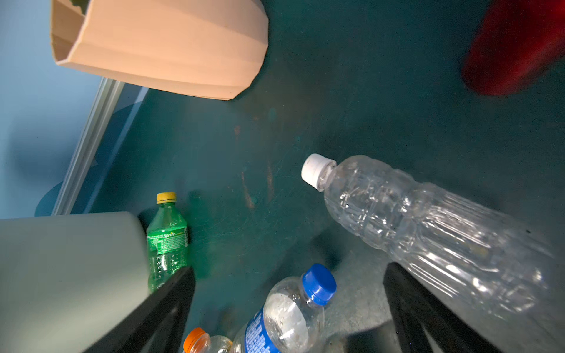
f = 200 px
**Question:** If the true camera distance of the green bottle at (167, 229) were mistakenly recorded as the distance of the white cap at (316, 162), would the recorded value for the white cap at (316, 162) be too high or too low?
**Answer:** Too high

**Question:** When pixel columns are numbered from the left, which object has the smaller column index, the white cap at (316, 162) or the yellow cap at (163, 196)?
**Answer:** The yellow cap

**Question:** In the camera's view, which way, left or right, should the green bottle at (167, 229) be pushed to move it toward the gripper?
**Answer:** Right

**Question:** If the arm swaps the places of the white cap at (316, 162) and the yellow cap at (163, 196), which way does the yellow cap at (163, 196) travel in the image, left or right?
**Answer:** Right

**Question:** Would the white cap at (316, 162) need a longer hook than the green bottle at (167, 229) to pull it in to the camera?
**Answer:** No

